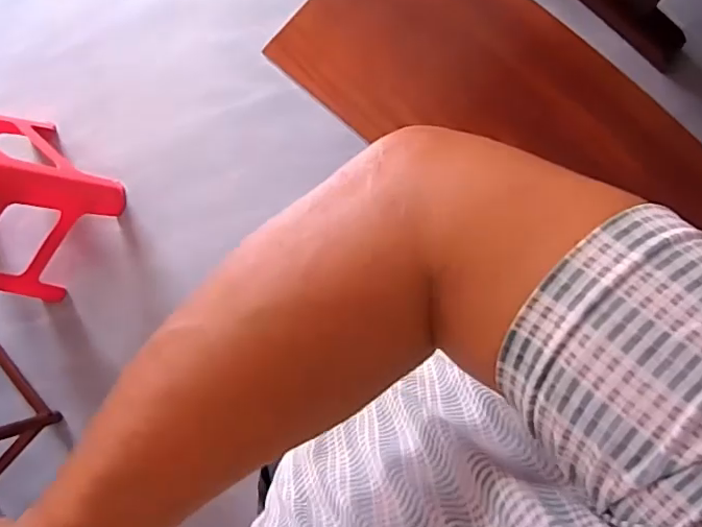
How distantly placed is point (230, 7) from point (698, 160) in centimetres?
116.8

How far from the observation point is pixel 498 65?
96.1cm

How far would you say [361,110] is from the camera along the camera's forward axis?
3.223 ft

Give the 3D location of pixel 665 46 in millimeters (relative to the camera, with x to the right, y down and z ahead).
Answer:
(756, -486, 1326)

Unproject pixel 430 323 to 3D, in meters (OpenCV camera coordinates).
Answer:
(0.029, 0.023, 0.239)

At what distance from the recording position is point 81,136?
5.145 feet

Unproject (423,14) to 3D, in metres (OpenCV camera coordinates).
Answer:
(0.118, -0.393, 0.963)

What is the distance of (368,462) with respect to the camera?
1.167 ft

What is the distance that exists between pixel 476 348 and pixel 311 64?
0.836 meters

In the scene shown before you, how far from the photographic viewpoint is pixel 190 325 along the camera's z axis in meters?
0.238

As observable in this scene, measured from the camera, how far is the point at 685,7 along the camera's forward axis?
1.269 metres

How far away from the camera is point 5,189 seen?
1.143 meters

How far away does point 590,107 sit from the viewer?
96.1 cm

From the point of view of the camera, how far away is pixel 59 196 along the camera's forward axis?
4.160 ft
